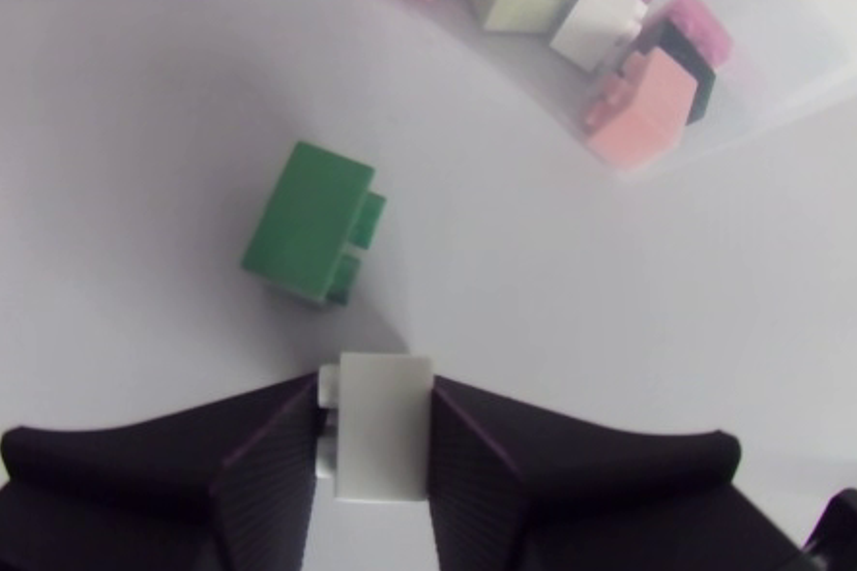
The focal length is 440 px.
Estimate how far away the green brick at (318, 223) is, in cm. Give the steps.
Real size ≈ 3.1 cm
Edge pixels: (290, 289), (347, 158)
Apparent size = √((347 - 290)² + (289 - 158)²) = 143 px
Distance from the camera = focal length · real size / apparent size = 440 · 3.1 / 143 = 9.5 cm
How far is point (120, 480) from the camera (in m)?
0.036
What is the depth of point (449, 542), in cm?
7.0
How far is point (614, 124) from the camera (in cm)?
11.8
